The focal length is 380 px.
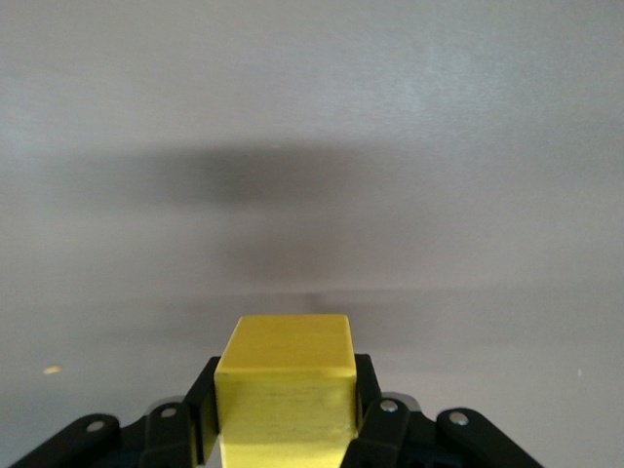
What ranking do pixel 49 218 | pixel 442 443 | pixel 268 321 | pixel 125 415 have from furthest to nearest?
1. pixel 125 415
2. pixel 49 218
3. pixel 268 321
4. pixel 442 443

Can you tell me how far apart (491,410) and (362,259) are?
0.124 metres

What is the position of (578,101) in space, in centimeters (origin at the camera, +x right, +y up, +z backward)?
(12.6, 6.4, -17.9)

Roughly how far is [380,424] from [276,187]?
0.126 meters

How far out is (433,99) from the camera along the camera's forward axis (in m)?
0.182

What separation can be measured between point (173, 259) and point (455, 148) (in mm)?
161

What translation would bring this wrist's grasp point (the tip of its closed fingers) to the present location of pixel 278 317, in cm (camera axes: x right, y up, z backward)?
(-0.5, 2.4, -0.1)

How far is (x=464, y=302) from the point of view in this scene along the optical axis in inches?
8.16

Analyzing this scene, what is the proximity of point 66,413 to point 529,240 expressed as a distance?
0.976ft

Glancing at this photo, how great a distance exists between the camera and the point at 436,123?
0.605ft

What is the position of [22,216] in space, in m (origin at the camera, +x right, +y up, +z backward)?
(-0.162, 0.010, -0.208)

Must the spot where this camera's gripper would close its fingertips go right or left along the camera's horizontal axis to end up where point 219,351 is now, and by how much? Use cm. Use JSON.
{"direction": "left", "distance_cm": 4.5}

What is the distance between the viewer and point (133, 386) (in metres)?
0.232

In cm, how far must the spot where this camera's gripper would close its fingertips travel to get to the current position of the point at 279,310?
5.4

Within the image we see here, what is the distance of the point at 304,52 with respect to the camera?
0.179 meters

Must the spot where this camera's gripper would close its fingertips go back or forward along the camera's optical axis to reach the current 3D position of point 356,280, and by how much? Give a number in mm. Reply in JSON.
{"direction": "forward", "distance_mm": 43}

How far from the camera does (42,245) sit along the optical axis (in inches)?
8.32

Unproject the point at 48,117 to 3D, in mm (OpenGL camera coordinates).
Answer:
(-138, 61, -193)

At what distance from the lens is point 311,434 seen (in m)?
0.128

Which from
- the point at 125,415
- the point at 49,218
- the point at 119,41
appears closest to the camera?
the point at 119,41

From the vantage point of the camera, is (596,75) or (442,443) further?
(596,75)

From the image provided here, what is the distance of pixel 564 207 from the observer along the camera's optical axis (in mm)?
192

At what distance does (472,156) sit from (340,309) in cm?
10.6

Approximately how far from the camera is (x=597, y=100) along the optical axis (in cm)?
17.8

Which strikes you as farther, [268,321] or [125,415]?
[125,415]

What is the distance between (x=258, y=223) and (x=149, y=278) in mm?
72
